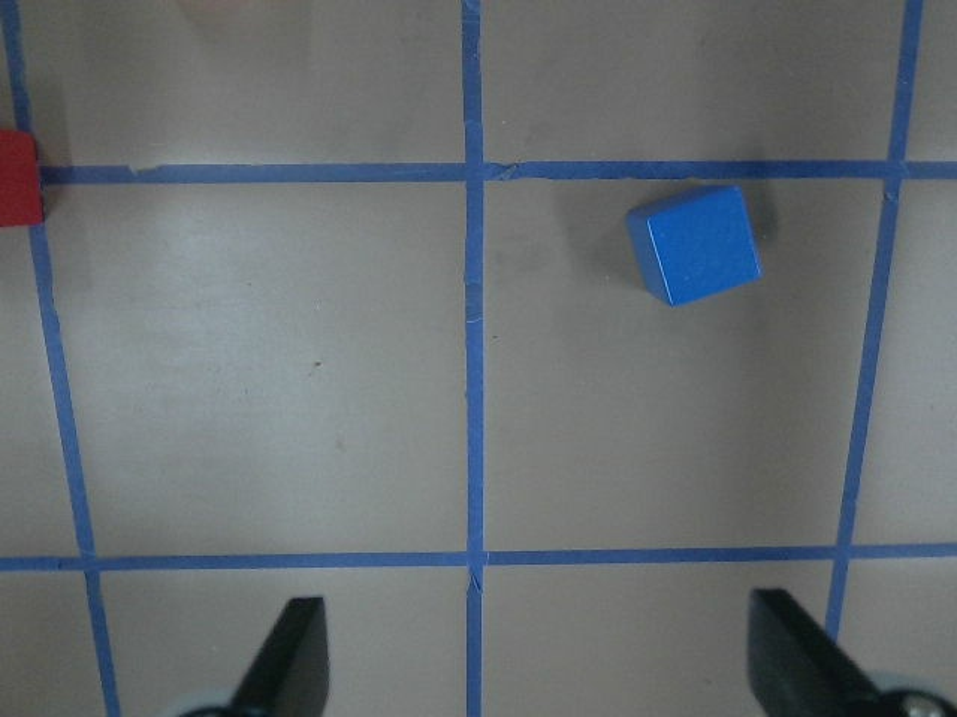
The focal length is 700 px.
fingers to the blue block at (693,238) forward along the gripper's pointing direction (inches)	8
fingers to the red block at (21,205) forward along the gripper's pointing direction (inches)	9
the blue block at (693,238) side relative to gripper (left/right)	right
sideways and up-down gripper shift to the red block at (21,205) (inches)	10 to the left and 5 up
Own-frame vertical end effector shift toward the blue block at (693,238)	up
